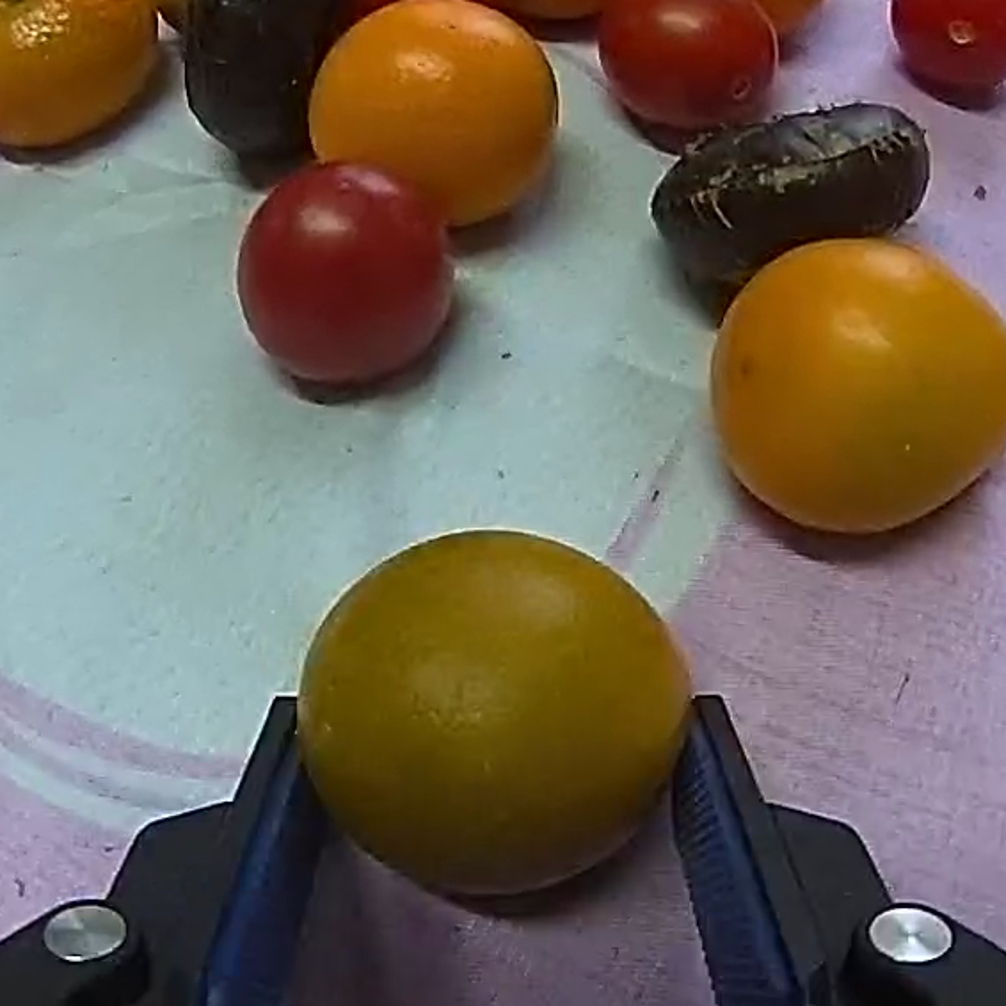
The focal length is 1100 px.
If the camera faces along -z, as in OpenGL, which would have the smaller z coordinate, the olive-yellow fruit seen at (493, 710) or the red tomato seen at (342, 269)?
the red tomato
If the two objects were actually the same size, which would look smaller in the image, the olive-yellow fruit seen at (493, 710) or the red tomato seen at (342, 269)?
the red tomato
Is it false or true that the olive-yellow fruit seen at (493, 710) lies on the side of the large orange-yellow fruit seen at (862, 384) opposite the left?
false
From the viewpoint of someone standing in front of the camera but facing away from the lens, on which side, right or left, does the large orange-yellow fruit seen at (862, 384) sit relative to the olive-yellow fruit seen at (493, 710)?
right
